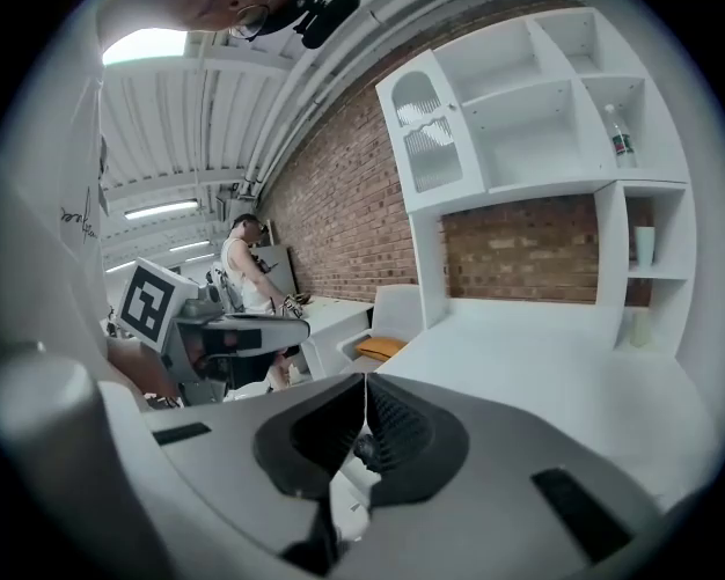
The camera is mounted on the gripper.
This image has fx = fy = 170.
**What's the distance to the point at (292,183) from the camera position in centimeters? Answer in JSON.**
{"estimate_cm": 186.6}

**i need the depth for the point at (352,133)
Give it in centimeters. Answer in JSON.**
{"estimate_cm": 105.4}

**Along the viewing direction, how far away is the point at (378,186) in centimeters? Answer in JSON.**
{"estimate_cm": 105.4}

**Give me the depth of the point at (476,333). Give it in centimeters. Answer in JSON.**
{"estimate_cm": 59.4}

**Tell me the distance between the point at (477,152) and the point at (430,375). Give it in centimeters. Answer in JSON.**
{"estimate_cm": 69.5}

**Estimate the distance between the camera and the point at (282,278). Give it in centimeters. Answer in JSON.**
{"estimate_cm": 227.1}

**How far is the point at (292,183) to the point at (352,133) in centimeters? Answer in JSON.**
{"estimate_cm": 113.0}

